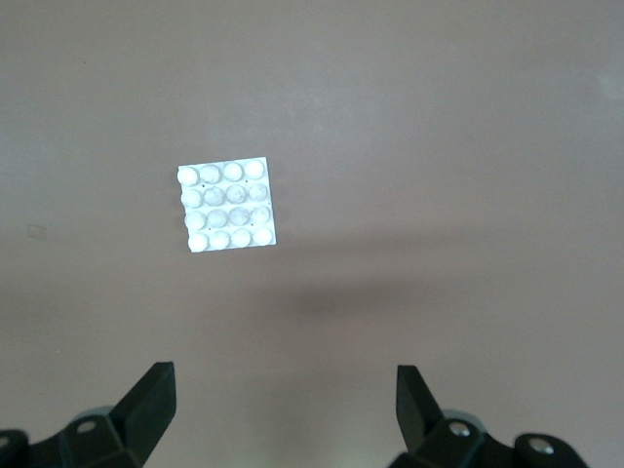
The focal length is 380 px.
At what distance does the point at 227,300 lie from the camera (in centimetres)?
58.0

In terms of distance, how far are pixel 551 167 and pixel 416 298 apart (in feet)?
0.88

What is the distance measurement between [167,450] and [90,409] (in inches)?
5.64

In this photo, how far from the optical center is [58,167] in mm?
554

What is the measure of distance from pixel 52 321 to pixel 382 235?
0.54 metres

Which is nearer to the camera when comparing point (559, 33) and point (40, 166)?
point (559, 33)

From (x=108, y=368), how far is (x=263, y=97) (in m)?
0.49

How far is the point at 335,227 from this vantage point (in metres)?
0.56

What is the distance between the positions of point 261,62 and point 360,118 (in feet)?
0.52

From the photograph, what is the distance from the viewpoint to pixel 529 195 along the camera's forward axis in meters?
0.54

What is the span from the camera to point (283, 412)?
1.988 ft

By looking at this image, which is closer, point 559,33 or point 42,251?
point 559,33

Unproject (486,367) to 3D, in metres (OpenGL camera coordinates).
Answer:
(0.267, -0.205, -0.583)

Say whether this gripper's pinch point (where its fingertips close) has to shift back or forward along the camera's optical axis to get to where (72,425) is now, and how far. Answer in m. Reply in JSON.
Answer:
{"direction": "back", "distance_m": 0.018}

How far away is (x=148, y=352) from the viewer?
0.60 metres

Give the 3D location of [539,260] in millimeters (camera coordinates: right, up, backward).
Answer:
(333, -37, -554)

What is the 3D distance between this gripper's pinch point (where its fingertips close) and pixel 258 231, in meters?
0.40

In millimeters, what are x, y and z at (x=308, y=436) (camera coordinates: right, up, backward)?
(-10, -327, -611)

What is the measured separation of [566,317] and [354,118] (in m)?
0.44

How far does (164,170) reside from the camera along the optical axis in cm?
55.2

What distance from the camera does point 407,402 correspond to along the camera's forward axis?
0.14 metres

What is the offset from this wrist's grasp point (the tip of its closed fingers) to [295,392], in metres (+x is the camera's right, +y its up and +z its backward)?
(-0.019, -0.190, -0.436)

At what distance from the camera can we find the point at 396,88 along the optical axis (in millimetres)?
522

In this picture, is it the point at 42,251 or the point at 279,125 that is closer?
the point at 279,125

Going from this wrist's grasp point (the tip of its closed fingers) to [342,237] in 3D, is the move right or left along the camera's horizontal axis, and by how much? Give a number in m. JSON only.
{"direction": "right", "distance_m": 0.052}
